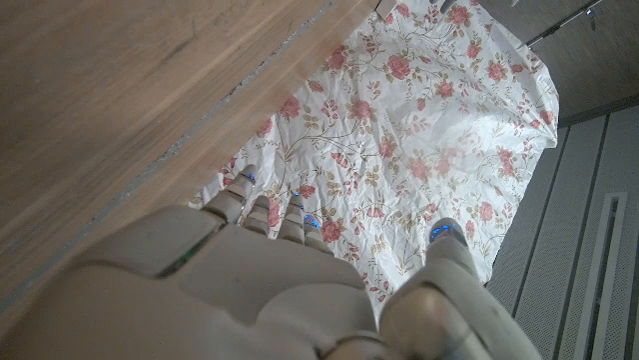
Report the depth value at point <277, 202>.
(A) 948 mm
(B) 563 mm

B

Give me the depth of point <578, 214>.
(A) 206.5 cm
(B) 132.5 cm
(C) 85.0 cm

B

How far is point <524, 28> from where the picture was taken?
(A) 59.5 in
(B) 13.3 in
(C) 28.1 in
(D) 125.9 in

A

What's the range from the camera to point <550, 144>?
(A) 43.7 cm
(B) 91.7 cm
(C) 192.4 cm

B

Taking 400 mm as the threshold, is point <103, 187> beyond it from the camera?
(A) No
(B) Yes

A

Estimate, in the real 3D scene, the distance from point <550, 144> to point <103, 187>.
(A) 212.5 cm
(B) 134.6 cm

B

